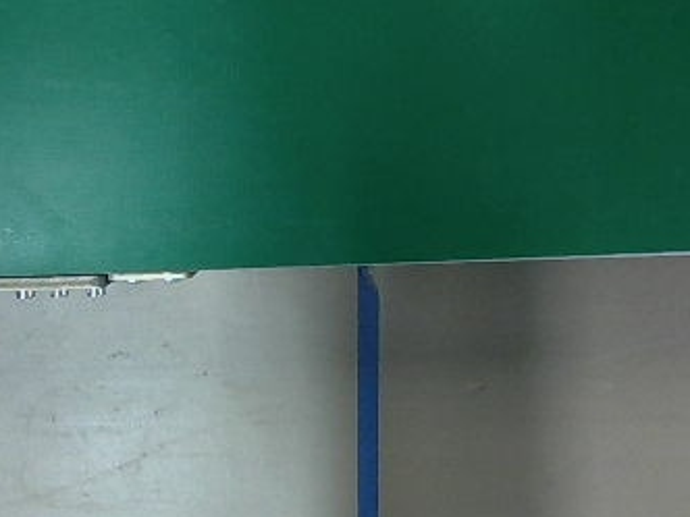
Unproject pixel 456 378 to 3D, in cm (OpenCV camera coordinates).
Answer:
(5.3, 5.7, 45.8)

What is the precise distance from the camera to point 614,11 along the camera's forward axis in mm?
377

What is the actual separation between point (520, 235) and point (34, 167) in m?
0.191

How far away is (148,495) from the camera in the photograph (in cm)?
45.7

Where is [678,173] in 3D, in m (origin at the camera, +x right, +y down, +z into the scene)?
(0.129, -0.033, 0.383)

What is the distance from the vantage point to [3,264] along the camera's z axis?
1.227 feet

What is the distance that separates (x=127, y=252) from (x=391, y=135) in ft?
0.369

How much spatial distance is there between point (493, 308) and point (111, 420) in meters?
0.189

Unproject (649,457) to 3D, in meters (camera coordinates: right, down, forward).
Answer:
(0.146, 0.096, 0.467)

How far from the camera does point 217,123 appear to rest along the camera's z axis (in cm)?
37.3

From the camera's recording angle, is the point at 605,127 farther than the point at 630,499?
No

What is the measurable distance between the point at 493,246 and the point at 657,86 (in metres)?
0.087

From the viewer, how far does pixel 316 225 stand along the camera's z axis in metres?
0.378

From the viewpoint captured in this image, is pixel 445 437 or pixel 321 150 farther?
pixel 445 437

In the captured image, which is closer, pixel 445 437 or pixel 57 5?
pixel 57 5

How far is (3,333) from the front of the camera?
0.446m

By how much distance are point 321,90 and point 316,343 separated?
0.131 metres

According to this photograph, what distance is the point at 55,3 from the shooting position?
0.366 metres

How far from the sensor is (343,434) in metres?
0.458

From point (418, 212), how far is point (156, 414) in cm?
16.7

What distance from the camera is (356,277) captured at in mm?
451
